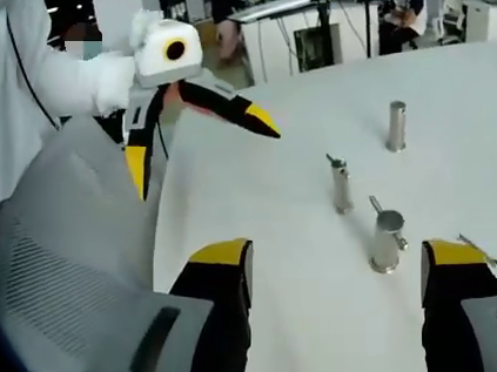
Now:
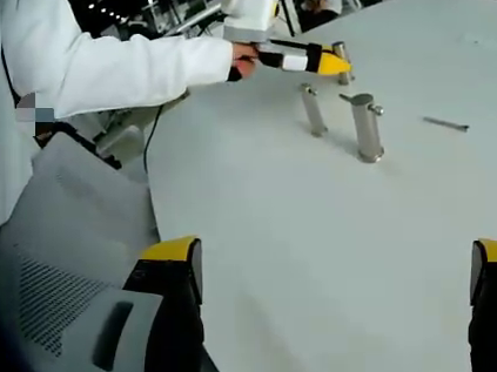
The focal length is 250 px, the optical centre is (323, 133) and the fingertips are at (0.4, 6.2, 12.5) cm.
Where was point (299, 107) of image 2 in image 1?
[329, 177]
